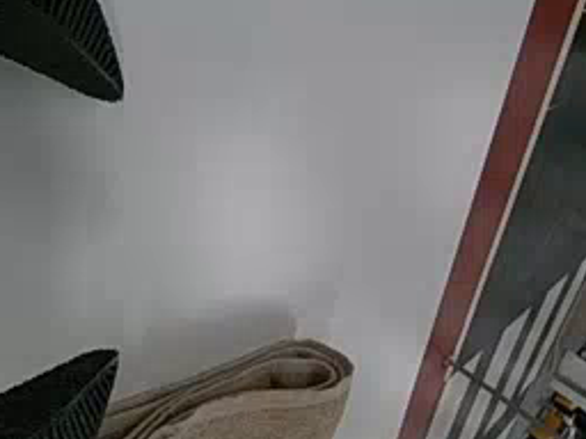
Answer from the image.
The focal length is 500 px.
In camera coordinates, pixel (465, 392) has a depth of 13.4 ft.
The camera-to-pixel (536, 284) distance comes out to 13.5 ft.
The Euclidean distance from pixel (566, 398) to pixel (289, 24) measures 26.5 ft.
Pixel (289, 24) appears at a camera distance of 0.7 ft.
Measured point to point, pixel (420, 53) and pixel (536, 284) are 14.3 ft apart.
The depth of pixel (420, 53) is 1.0 ft.
